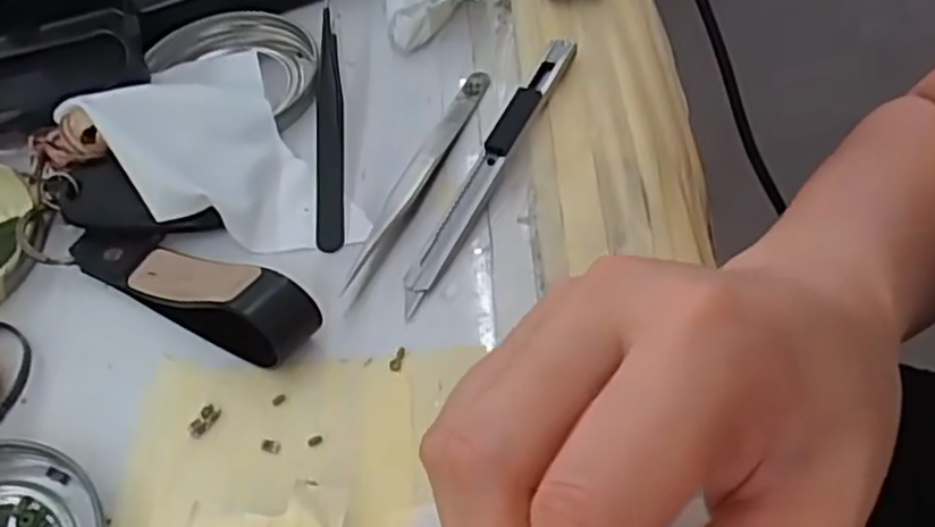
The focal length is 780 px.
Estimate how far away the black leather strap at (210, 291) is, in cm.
26.5
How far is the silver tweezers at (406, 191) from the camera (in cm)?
30.0
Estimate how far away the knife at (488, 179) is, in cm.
29.4
